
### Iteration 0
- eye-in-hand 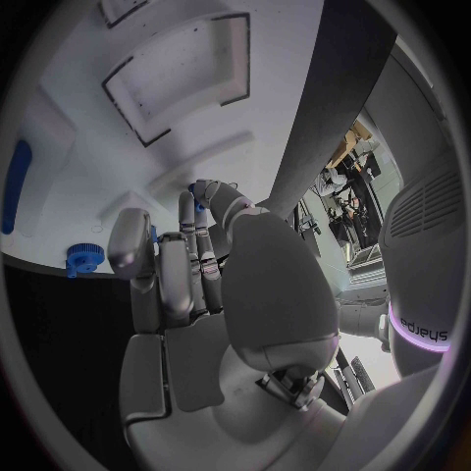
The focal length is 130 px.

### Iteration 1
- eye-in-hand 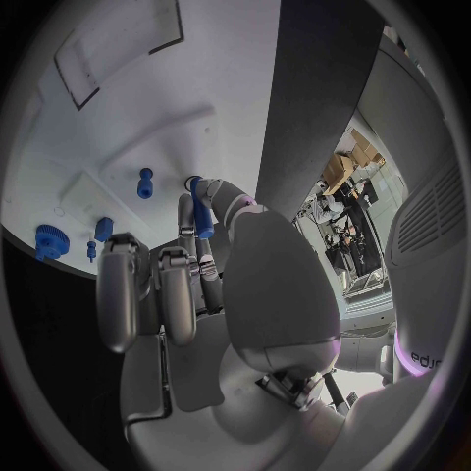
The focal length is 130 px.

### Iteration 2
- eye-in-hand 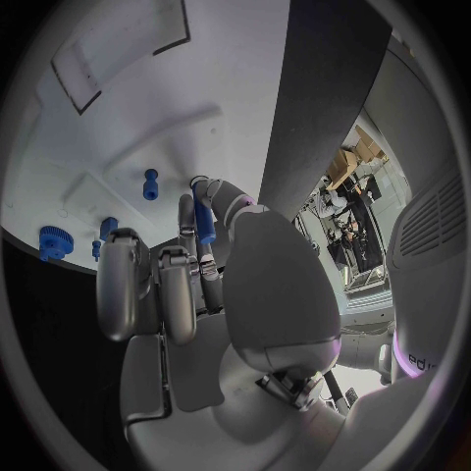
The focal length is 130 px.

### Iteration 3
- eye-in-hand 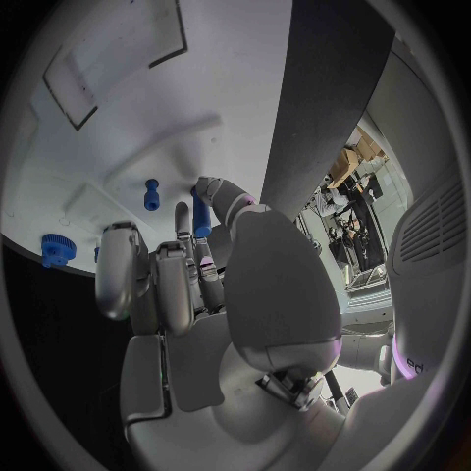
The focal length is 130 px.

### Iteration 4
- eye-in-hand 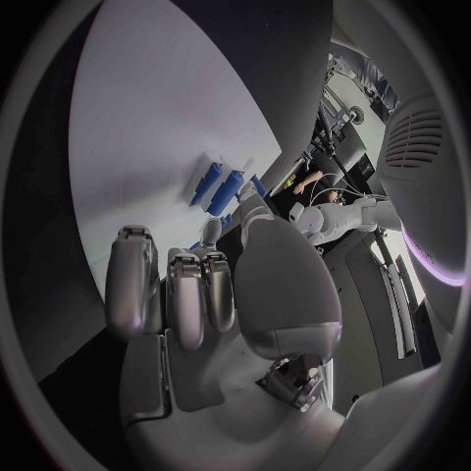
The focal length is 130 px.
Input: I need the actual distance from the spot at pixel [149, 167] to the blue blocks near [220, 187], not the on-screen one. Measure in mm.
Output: 94
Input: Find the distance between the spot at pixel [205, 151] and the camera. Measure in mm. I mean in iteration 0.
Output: 105
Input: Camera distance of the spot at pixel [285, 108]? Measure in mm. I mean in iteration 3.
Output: 93
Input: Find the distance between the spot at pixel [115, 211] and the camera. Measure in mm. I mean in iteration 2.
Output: 114
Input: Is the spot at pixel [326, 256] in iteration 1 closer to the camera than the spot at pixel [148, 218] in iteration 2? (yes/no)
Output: No
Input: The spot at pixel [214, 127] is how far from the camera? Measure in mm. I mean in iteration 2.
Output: 91
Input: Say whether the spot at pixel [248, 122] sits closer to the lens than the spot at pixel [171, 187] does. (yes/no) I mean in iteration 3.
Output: Yes
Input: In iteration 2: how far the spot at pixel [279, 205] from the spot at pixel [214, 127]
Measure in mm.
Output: 223
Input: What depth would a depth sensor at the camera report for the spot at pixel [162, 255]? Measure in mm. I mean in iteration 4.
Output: 223
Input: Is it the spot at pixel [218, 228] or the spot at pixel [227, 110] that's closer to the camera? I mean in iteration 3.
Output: spot at pixel [227, 110]
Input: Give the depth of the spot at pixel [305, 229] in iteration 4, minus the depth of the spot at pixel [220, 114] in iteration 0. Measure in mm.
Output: 343
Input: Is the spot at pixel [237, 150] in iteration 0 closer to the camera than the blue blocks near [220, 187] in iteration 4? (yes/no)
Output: Yes
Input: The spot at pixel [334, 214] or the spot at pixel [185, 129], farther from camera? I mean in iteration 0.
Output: spot at pixel [334, 214]
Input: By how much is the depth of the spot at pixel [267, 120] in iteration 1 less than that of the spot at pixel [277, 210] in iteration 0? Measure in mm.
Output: 278
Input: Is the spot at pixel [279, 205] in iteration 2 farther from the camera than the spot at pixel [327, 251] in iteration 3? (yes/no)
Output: No
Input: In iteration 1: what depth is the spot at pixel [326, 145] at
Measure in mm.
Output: 161
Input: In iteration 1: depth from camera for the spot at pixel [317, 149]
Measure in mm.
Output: 164
